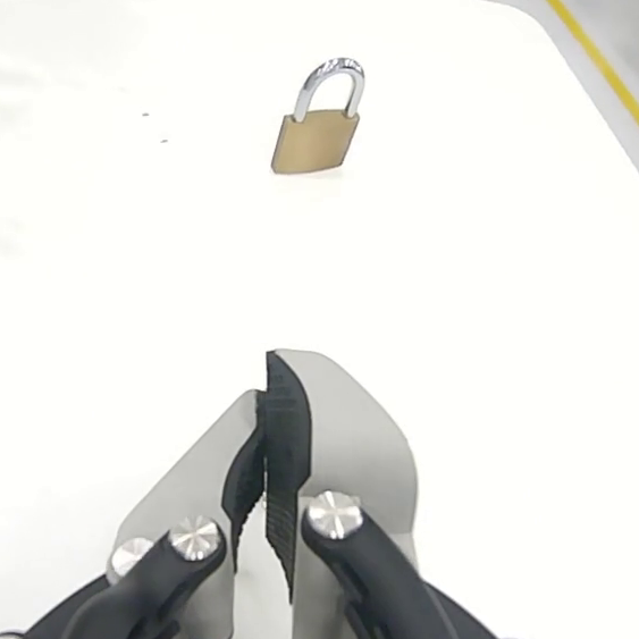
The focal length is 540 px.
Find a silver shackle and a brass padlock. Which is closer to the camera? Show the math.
Silver shackle: pixel (330, 67), depth ≈ 26.5 cm
Brass padlock: pixel (310, 139), depth ≈ 29.7 cm
Compare the depths: 26.5 < 29.7
Closer: silver shackle
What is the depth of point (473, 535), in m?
0.22
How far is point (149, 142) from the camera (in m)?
0.30
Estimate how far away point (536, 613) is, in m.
0.21
